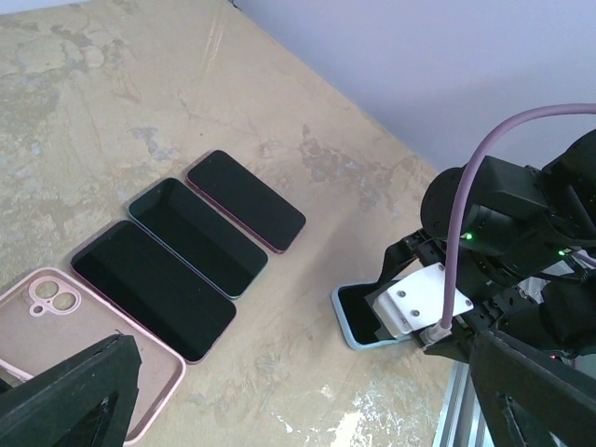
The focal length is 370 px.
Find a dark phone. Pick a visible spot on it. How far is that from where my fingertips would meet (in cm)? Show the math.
Where the fingertips would meet: pixel (304, 353), depth ≈ 9.5 cm
Dark phone: pixel (125, 264), depth ≈ 33.3 cm
Forward = object depth - fingertip depth = 33.3 - 9.5 = 23.8 cm
Right of the fingertips ≈ -16.1 cm
Down from the fingertips ≈ 0.3 cm
Total distance = √(forward² + right² + down²) = √(23.8² + (-16.1)² + 0.3²) = 28.7 cm
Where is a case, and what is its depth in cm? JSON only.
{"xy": [52, 317], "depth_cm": 29.1}
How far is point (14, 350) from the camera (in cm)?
26.8
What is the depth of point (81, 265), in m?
0.32
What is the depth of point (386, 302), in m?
0.33
